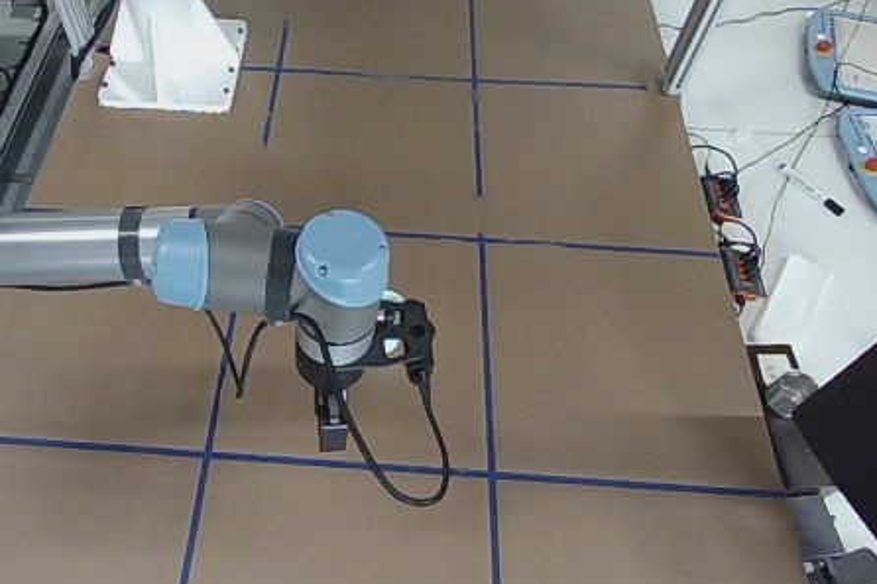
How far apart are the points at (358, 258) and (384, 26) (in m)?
1.12
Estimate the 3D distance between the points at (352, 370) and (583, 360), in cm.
54.7
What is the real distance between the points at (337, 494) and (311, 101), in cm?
77.4
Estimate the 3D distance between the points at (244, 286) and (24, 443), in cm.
63.0
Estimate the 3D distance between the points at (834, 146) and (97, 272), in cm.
149.1
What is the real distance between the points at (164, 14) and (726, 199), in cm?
110.1
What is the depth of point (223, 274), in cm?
58.7
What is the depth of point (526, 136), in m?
1.38
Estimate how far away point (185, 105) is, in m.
1.41
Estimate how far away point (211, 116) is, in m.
1.41
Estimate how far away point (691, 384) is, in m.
1.09
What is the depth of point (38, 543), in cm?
95.6
